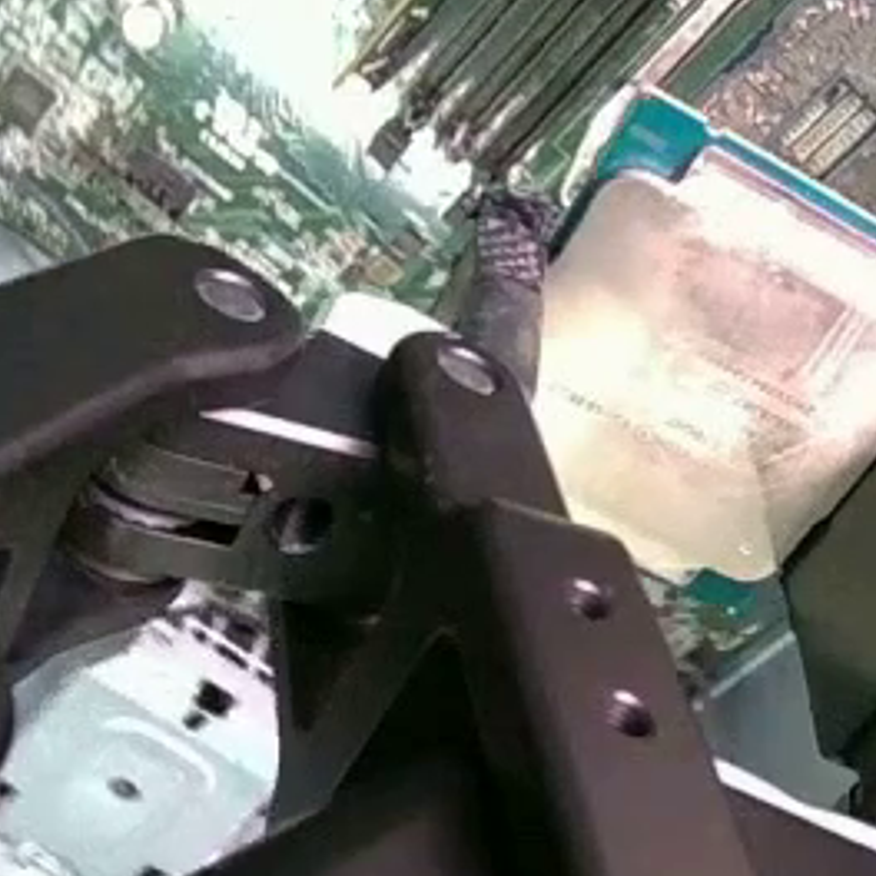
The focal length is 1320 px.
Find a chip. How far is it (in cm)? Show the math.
Pixel: (715, 366)
Endpoints: (549, 265), (867, 456)
Apparent span = √((867 - 549)² + (456 - 265)²) = 371 px
Actual span ≈ 4.2 cm
Depth = focal length · actual span / apparent span = 1320 · 4.2 / 371 = 14.9 cm
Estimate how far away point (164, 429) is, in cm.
9.7
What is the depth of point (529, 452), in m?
0.104
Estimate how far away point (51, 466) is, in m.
0.083
